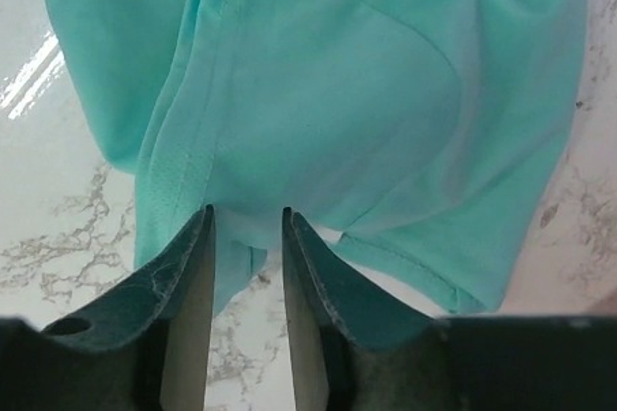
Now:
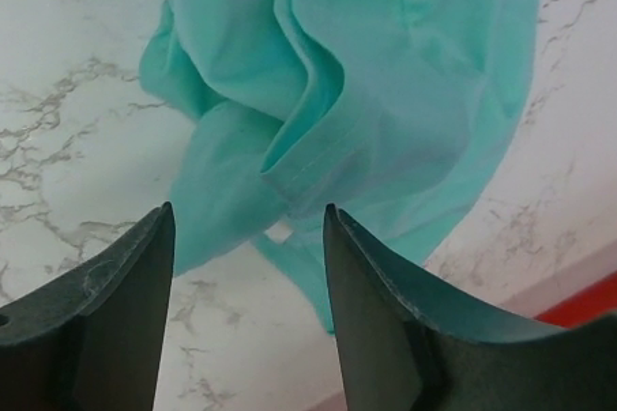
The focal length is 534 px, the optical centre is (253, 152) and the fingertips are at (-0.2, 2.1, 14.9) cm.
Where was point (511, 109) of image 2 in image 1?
out of view
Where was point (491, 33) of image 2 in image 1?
out of view
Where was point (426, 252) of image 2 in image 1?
[536, 195]
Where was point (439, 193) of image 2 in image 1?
[498, 133]
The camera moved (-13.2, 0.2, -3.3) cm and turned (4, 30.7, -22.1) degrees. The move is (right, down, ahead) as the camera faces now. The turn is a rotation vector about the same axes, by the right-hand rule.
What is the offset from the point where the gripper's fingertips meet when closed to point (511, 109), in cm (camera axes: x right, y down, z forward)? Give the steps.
Same point in image 1: out of view, so can't triangulate
Depth by eye ≈ 28.2 cm
Right of the camera = (x - centre x) * depth / focal length = (511 - 253) * 28.2 / 534 = 13.6 cm
Down from the camera = (y - centre y) * depth / focal length = (109 - 152) * 28.2 / 534 = -2.3 cm
From the fingertips = (right, down, depth) - fingertips = (13.6, -2.3, 28.2) - (-0.2, 2.1, 14.9) = (13.8, -4.4, 13.3) cm
Would closing now pinch that exact spot? no
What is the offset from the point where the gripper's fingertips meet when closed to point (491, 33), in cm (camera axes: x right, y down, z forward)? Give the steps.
Same point in image 1: out of view, so can't triangulate
Depth by eye ≈ 27.1 cm
Right of the camera = (x - centre x) * depth / focal length = (491 - 253) * 27.1 / 534 = 12.1 cm
Down from the camera = (y - centre y) * depth / focal length = (33 - 152) * 27.1 / 534 = -6.0 cm
From the fingertips = (right, down, depth) - fingertips = (12.1, -6.0, 27.1) - (-0.2, 2.1, 14.9) = (12.3, -8.1, 12.2) cm
Would closing now pinch that exact spot? no
